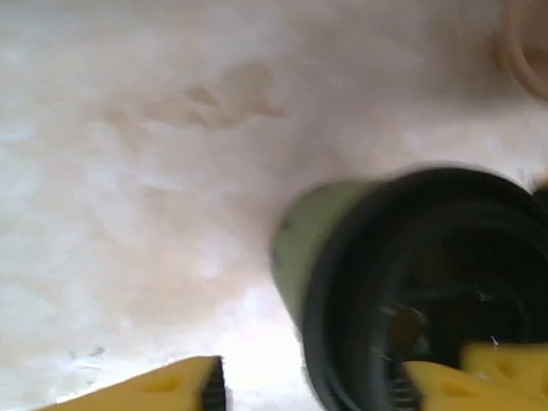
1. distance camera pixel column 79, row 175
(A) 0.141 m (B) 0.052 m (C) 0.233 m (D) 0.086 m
C
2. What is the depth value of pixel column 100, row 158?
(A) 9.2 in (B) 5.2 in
A
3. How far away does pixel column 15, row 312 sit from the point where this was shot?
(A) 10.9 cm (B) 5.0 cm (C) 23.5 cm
C
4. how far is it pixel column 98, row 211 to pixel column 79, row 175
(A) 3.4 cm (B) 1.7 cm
B
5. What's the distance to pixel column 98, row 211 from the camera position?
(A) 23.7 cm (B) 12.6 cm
A
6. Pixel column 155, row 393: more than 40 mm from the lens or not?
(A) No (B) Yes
B
